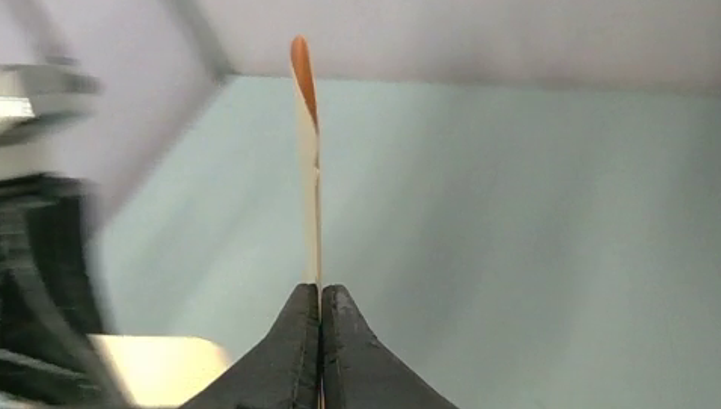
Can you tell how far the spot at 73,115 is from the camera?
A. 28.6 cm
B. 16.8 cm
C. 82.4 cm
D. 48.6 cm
A
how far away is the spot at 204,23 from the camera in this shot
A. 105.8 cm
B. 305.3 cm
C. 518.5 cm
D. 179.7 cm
A
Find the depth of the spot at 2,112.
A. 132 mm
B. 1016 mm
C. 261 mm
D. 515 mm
C
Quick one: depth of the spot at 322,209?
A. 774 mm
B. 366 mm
A
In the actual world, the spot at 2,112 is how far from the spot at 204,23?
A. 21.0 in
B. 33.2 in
B
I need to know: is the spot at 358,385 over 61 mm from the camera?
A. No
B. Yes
B
